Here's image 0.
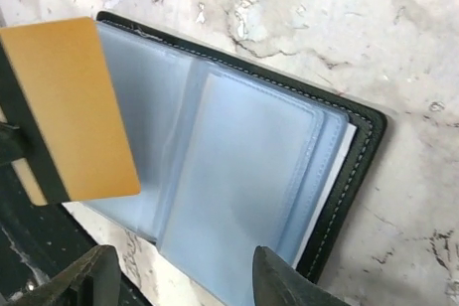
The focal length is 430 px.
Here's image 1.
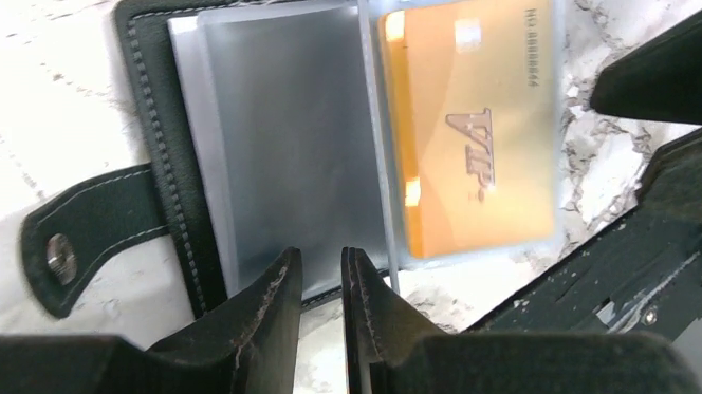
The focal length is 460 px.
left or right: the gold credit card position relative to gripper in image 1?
right
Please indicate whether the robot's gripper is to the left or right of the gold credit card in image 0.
right
